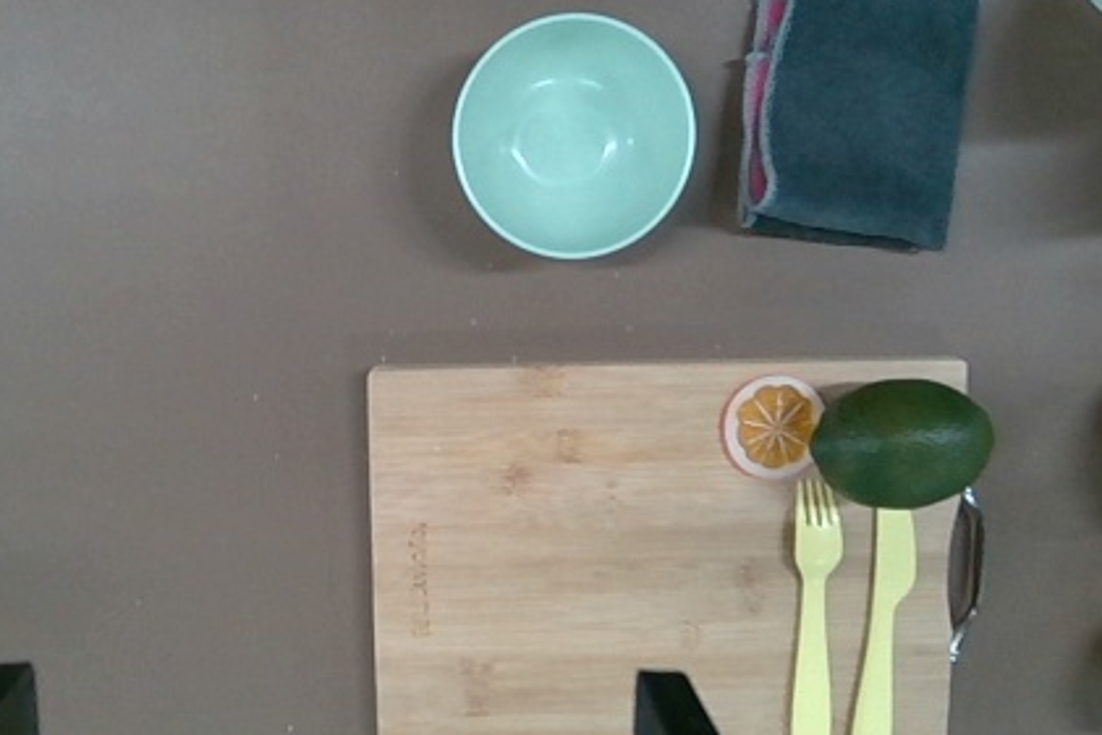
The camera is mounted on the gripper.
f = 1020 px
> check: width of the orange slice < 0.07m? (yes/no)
Yes
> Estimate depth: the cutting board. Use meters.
0.571m.
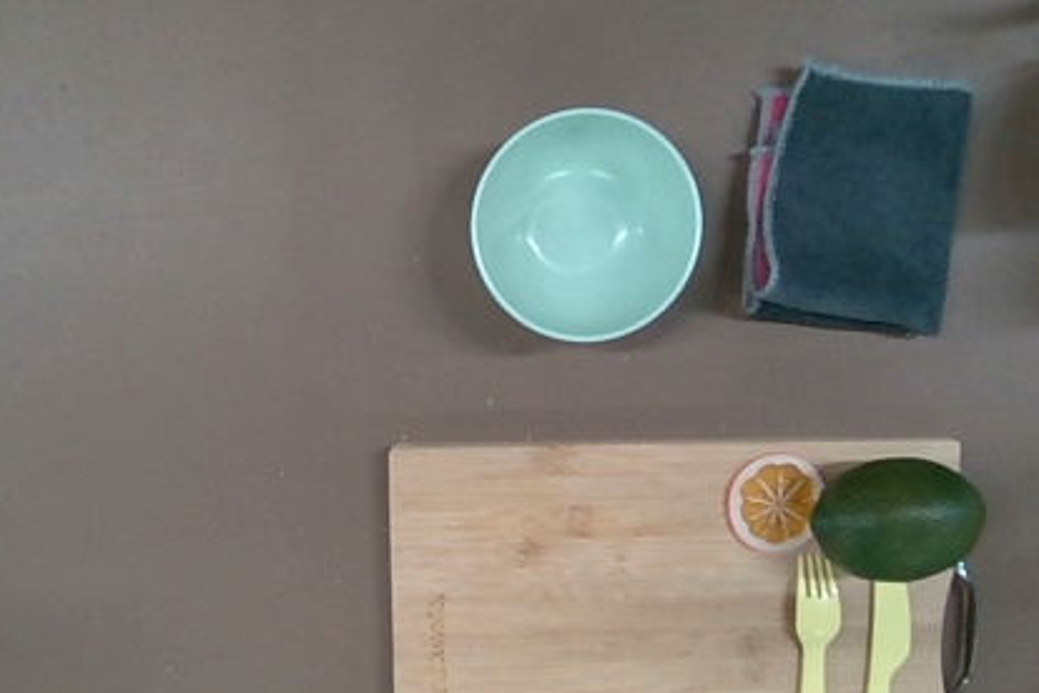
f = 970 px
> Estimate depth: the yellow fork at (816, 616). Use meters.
0.560m.
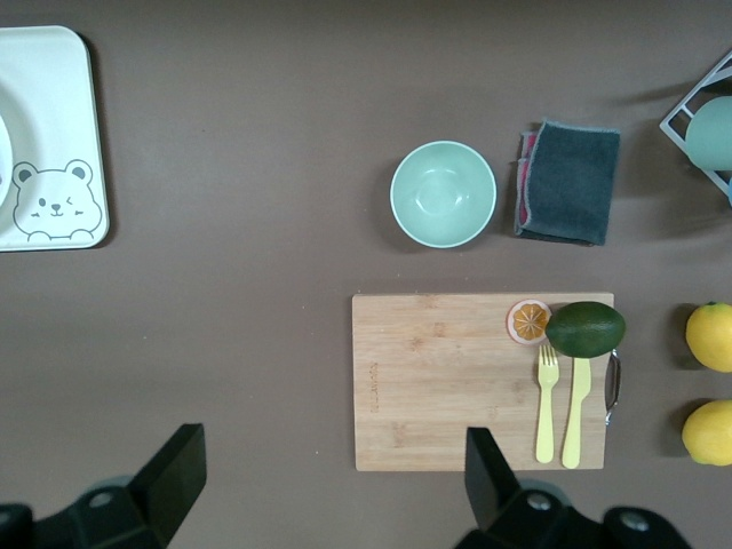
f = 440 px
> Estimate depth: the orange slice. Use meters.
0.553m.
